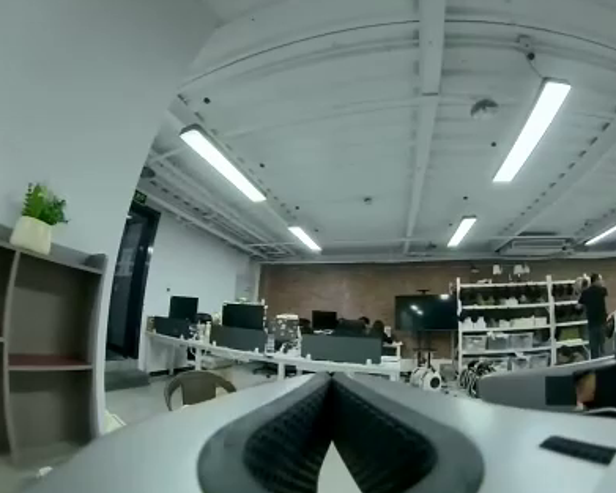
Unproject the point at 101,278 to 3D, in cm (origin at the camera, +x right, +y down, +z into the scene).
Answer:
(-59.0, 8.2, 56.3)

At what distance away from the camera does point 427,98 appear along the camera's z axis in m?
1.378

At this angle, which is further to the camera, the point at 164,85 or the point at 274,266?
the point at 274,266

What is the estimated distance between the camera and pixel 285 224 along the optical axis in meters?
3.572

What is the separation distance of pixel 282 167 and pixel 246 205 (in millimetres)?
1129

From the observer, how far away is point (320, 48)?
4.339 ft

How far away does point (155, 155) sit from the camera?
217.6cm

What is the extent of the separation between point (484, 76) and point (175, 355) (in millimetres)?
4907

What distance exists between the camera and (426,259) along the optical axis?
14.237ft

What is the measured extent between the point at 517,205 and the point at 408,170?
1980 millimetres

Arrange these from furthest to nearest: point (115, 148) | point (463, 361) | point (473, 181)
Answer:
point (463, 361), point (473, 181), point (115, 148)

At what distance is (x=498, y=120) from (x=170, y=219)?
4360mm

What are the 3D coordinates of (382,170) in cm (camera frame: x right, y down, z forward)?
(82.4, -86.1, 255.1)

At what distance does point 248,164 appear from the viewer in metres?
2.622

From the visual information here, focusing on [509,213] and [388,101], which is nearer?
[388,101]

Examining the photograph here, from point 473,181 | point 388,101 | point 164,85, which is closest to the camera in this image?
point 164,85

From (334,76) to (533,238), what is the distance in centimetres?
445.7

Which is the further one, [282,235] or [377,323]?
[282,235]

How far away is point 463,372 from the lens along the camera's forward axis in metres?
3.132

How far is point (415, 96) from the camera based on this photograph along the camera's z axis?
1.577 metres

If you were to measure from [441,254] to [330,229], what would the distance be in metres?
2.262

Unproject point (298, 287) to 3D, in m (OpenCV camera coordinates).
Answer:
(-0.203, 0.858, 4.928)

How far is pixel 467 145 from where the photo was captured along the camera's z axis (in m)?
1.950
